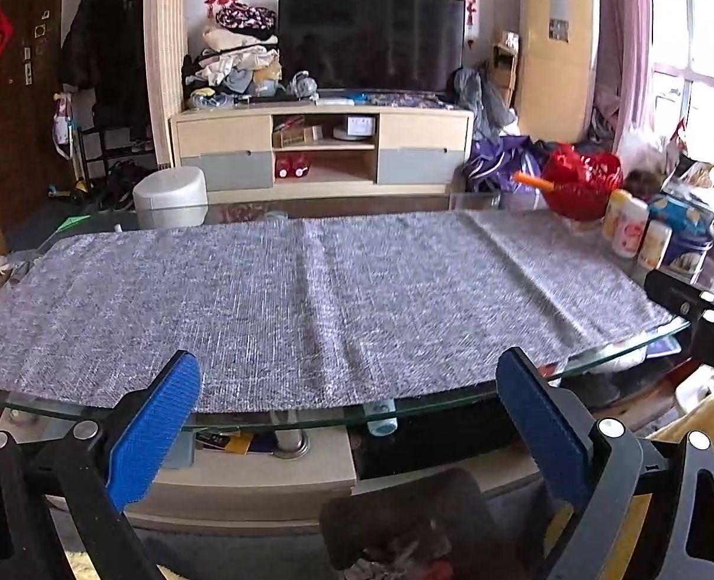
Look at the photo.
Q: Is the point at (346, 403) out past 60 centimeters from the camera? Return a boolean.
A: false
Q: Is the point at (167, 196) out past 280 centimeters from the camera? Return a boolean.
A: false
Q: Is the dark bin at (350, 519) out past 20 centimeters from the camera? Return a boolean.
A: true
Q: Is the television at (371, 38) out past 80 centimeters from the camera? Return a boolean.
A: true
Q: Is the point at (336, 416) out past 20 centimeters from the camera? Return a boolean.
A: true
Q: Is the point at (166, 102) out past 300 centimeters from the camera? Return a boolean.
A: false
